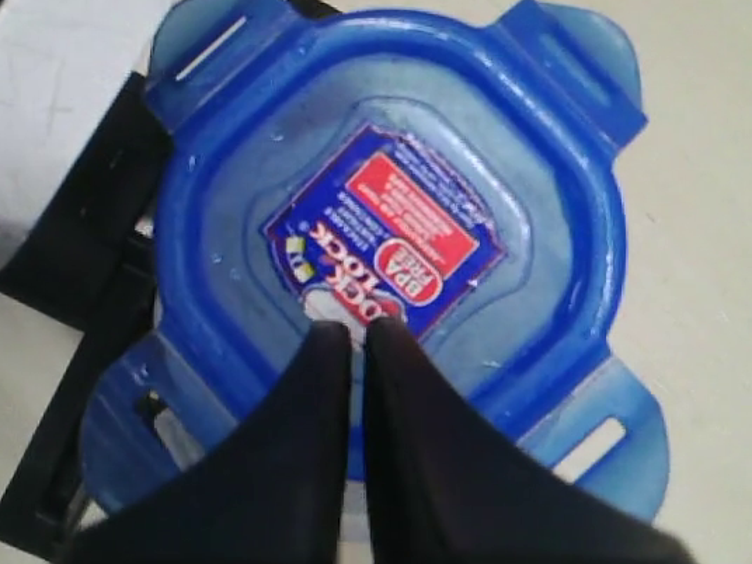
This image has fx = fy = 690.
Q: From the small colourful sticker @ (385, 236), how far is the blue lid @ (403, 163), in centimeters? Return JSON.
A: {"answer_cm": 1.5}
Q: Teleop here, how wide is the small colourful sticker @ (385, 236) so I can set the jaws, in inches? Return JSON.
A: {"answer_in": 1.6}
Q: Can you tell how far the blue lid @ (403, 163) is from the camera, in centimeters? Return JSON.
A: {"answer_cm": 13.8}
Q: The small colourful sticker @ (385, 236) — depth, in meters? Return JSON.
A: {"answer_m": 0.134}
